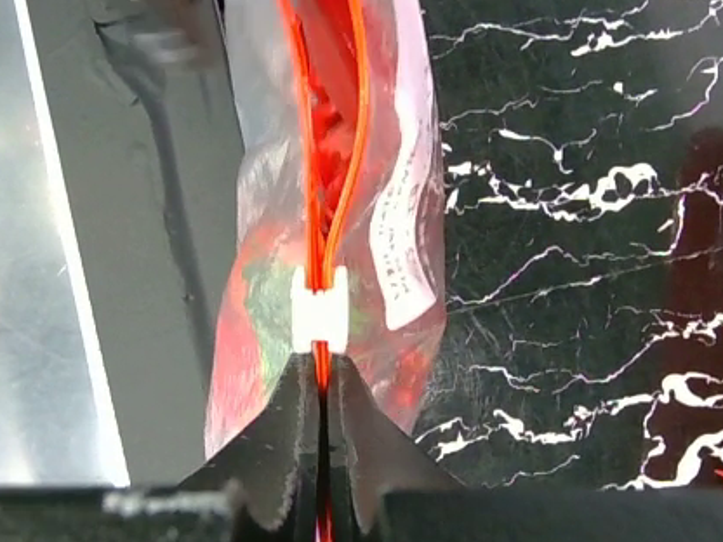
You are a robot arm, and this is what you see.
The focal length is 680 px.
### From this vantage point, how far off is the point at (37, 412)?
Maybe 42.0 cm.

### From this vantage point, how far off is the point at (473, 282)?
Maybe 42.4 cm.

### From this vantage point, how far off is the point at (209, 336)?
Maybe 42.1 cm.

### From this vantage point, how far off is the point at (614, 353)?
Maybe 41.9 cm.

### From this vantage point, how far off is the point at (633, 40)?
Maybe 43.5 cm.

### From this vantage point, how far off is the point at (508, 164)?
Maybe 43.0 cm.

